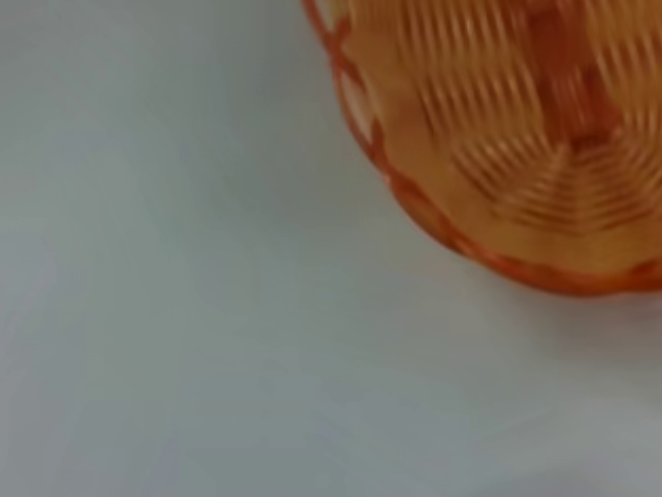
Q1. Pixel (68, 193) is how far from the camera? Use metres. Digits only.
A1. 0.34

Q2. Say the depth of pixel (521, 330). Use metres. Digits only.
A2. 0.31

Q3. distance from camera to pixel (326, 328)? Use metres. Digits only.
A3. 0.32

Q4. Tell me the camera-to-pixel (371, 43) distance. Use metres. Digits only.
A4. 0.32

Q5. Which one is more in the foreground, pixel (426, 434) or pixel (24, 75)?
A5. pixel (426, 434)

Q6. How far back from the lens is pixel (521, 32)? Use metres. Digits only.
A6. 0.34

